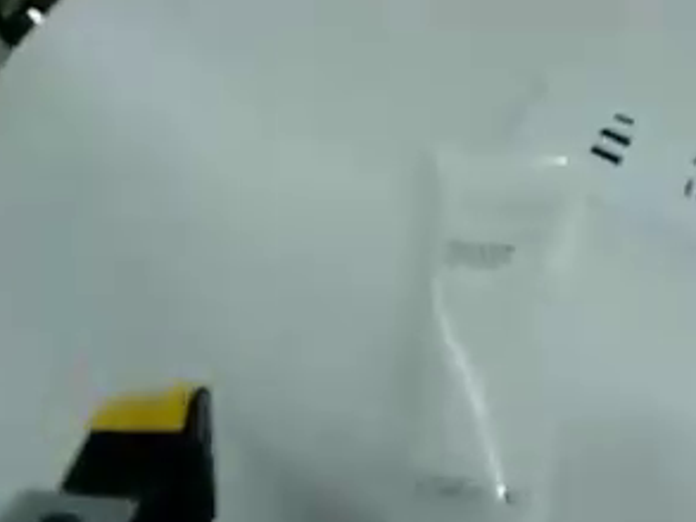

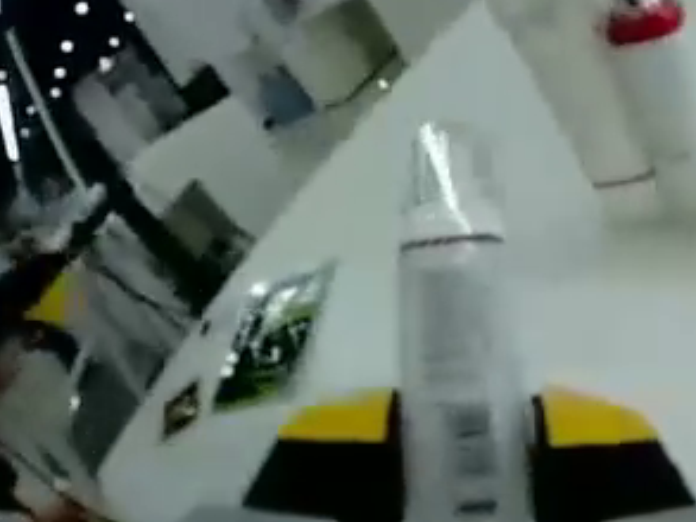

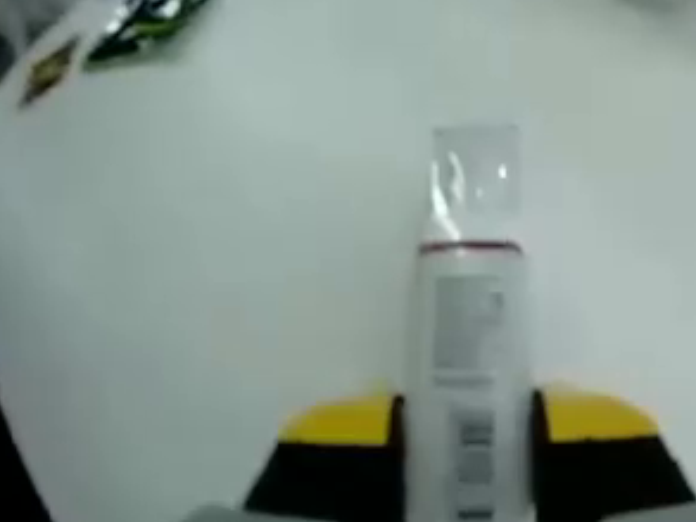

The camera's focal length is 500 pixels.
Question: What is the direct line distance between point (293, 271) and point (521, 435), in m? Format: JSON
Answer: {"result_m": 0.105}

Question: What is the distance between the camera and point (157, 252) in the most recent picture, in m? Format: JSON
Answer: {"result_m": 0.209}

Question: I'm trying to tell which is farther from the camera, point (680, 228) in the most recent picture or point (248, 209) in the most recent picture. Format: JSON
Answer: {"result": "point (248, 209) in the most recent picture"}

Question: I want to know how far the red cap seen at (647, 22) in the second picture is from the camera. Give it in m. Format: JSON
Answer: {"result_m": 0.166}

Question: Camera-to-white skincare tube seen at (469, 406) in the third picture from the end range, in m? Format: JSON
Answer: {"result_m": 0.158}

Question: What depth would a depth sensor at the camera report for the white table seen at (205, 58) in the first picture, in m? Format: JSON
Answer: {"result_m": 0.265}

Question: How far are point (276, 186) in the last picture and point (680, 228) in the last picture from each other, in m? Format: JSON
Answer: {"result_m": 0.152}

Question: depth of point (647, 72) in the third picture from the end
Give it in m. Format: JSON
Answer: {"result_m": 0.178}

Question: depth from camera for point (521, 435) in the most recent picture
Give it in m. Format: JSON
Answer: {"result_m": 0.098}

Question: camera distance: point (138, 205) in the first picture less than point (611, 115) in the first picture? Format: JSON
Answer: {"result": false}

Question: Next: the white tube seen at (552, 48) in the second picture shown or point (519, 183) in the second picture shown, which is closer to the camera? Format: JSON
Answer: {"result": "white tube seen at (552, 48) in the second picture shown"}

